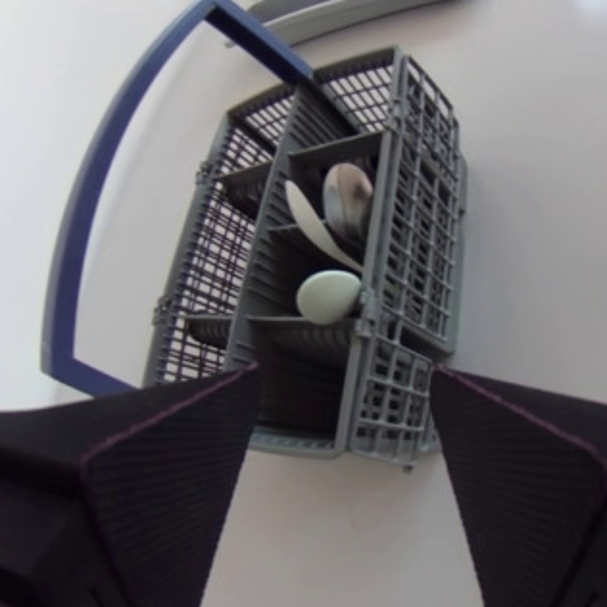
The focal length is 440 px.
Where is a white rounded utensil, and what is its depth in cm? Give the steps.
Location: (329, 292)
Edge pixels: (296, 297), (358, 297)
Apparent size = 358 − 296 = 62 px
Real size ≈ 2.4 cm
Distance = focal length × real size / apparent size = 440 × 2.4 / 62 = 17.0 cm
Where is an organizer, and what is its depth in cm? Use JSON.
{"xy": [358, 112], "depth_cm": 29.3}
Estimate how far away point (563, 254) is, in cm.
24.9
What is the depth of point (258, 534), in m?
0.287
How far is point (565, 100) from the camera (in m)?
0.286
